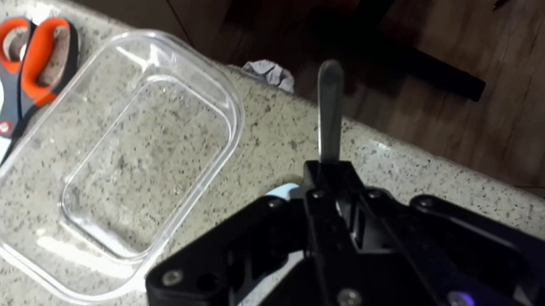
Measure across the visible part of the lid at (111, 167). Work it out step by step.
Physical span: about 22.5 cm
Opposite edges: (34, 278), (194, 51)
Span in the image = sqrt((194 - 34)^2 + (278 - 51)^2) = 278 px
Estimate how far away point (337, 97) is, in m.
0.165
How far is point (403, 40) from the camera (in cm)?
116.3
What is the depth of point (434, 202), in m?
0.120
